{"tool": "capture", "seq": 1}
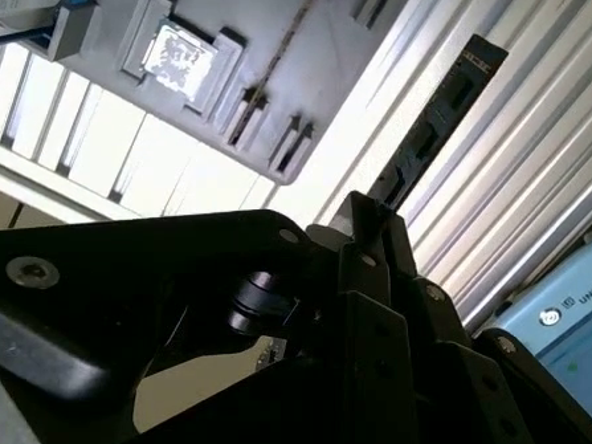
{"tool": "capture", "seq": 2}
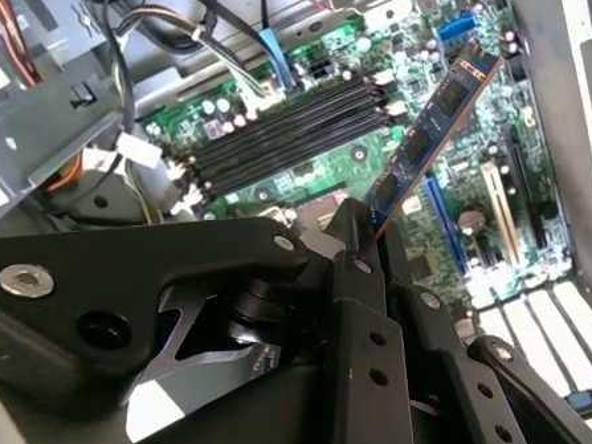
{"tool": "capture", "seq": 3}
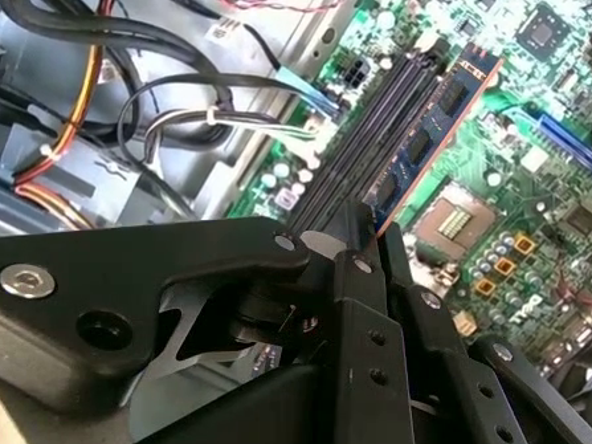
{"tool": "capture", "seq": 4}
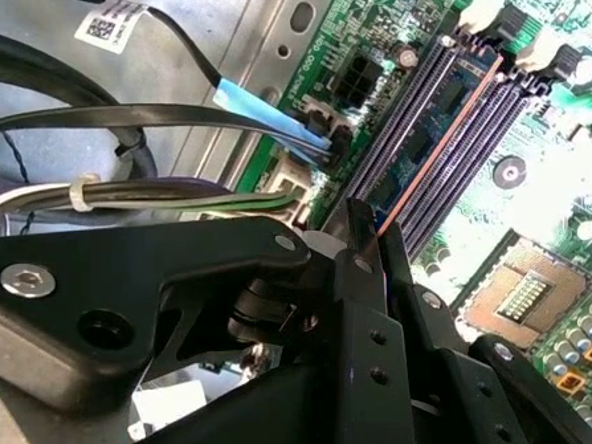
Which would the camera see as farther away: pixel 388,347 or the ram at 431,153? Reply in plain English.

I think the ram at 431,153.

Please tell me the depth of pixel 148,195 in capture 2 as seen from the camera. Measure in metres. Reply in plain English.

It's roughly 0.391 metres from the lens.

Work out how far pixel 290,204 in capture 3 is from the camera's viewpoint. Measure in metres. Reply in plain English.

Approximately 0.312 metres.

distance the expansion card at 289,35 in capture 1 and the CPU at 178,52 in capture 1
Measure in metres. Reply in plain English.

It's about 0.069 metres.

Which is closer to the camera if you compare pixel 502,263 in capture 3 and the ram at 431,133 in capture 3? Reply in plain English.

The nearer one is the ram at 431,133 in capture 3.

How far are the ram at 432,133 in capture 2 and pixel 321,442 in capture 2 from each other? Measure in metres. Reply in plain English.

Straight line: 0.097 metres.

